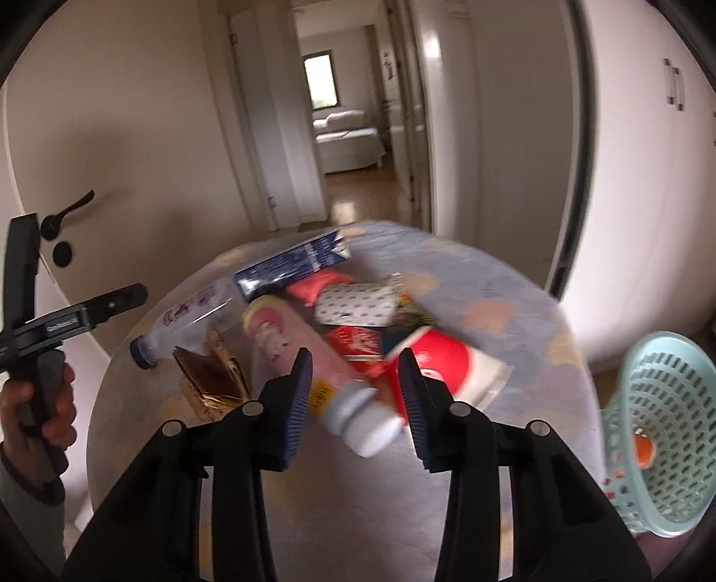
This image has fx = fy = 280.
**Question:** Which of the two, the point at (240, 362) or the point at (153, 321), is further from the camera?
**Answer:** The point at (153, 321)

**Question:** camera to the point at (484, 397) longer than camera to the point at (315, 194)?
**Answer:** No

**Question:** What is the distance between the camera and the point at (393, 119)?
**Answer:** 8.0 ft

